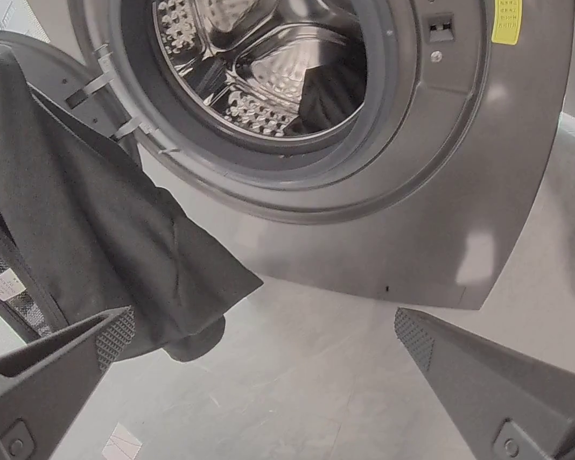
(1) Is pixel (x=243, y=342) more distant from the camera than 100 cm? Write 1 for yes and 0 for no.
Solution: 0
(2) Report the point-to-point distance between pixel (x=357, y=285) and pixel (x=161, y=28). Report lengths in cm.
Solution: 51.9
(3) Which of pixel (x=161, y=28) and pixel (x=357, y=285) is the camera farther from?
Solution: pixel (x=357, y=285)
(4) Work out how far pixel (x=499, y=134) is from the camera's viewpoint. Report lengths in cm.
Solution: 19.1
